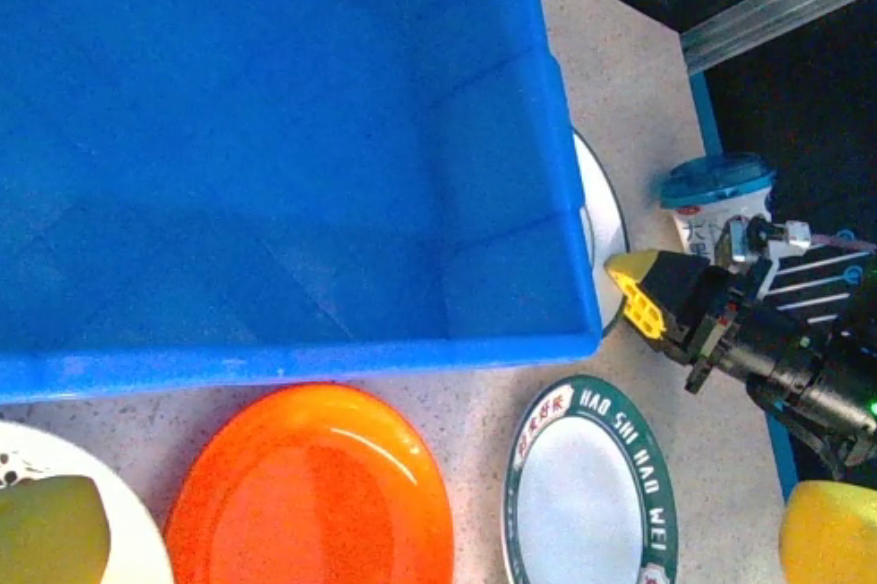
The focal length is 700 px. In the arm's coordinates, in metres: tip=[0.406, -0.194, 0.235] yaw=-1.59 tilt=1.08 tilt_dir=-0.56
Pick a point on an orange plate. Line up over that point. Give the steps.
Orange plate: pixel (310, 531)
Spot straight below the gripper: (14, 529)
Gap right in the image ~ 0.123 m
Gap up in the image ~ 0.002 m
Image right, in the arm's axes = (cos(yaw), sin(yaw)) = (cos(-1.59), sin(-1.59)) = (-0.019, -1.000)
Image up, in the arm's axes = (-sin(yaw), cos(yaw)) = (1.000, -0.019)
Move = gap right * image right + gap up * image up = 0.123 * (-0.019, -1.000) + 0.002 * (1.000, -0.019) = (0.000, -0.123) m
Goal = tip + move = (0.406, -0.194) + (0.000, -0.123) = (0.406, -0.317) m
Distance to move = sqrt(0.000**2 + (-0.123)**2) = 0.123 m
Lined up already (within 0.02 m)? 0.123 >= 0.02, so no
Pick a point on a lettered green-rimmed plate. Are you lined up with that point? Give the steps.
Lettered green-rimmed plate: pixel (587, 497)
Spot straight below the gripper: (14, 529)
Gap right in the image ~ 0.333 m
Gap up in the image ~ 0.026 m
Image right, in the arm's axes = (cos(yaw), sin(yaw)) = (cos(-1.59), sin(-1.59)) = (-0.019, -1.000)
Image up, in the arm's axes = (-sin(yaw), cos(yaw)) = (1.000, -0.019)
Move = gap right * image right + gap up * image up = 0.333 * (-0.019, -1.000) + 0.026 * (1.000, -0.019) = (0.020, -0.333) m
Goal = tip + move = (0.406, -0.194) + (0.020, -0.333) = (0.426, -0.527) m
Distance to move = sqrt(0.020**2 + (-0.333)**2) = 0.334 m
Lined up (within 0.02 m)? 0.334 >= 0.02, so no
